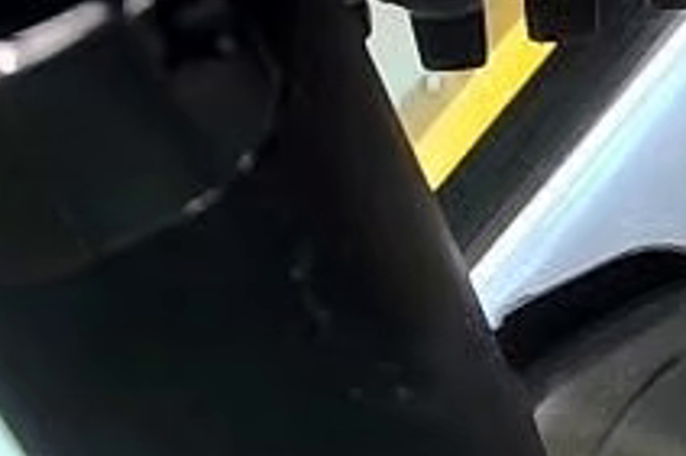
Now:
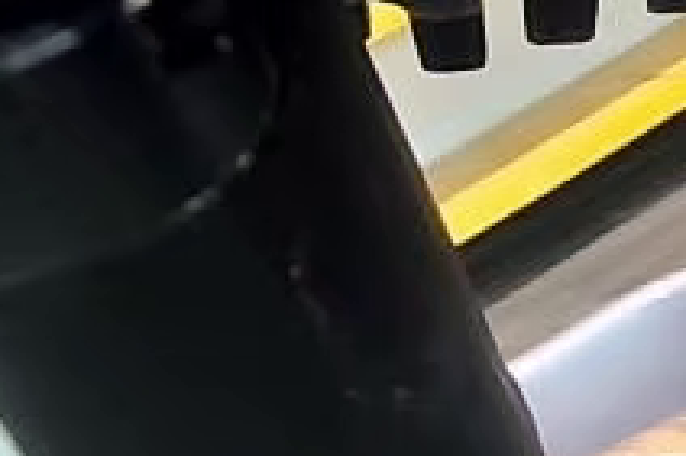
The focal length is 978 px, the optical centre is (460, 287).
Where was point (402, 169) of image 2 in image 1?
on the gripper
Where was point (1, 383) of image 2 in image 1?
on the gripper
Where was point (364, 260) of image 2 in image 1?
on the gripper
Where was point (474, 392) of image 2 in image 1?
on the gripper
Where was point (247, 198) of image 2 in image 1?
on the gripper
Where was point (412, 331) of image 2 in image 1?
on the gripper
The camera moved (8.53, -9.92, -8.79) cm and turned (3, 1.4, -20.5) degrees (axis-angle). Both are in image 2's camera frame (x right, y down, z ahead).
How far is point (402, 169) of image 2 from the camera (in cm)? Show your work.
Match in image 1: it moves with the camera, so can't triangulate
Depth by eye ≈ 6.1 cm
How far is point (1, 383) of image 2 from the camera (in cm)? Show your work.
Match in image 1: it moves with the camera, so can't triangulate
Depth by eye ≈ 5.7 cm
